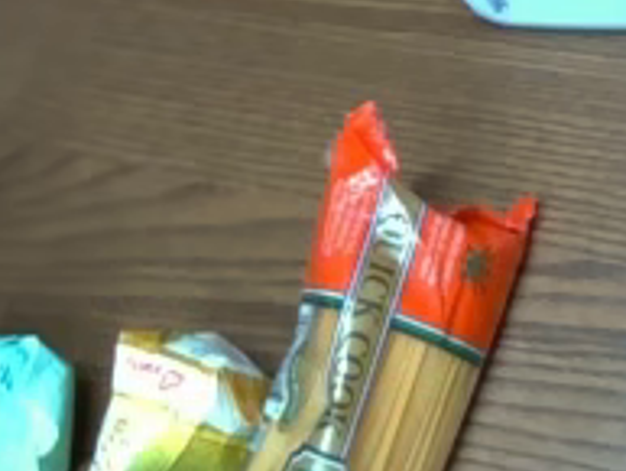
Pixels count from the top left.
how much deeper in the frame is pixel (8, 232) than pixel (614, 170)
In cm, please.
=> approx. 13.9 cm
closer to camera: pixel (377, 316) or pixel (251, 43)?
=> pixel (377, 316)
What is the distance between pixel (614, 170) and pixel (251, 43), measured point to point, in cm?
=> approx. 18.8 cm
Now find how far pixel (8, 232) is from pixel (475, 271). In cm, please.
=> approx. 25.6 cm
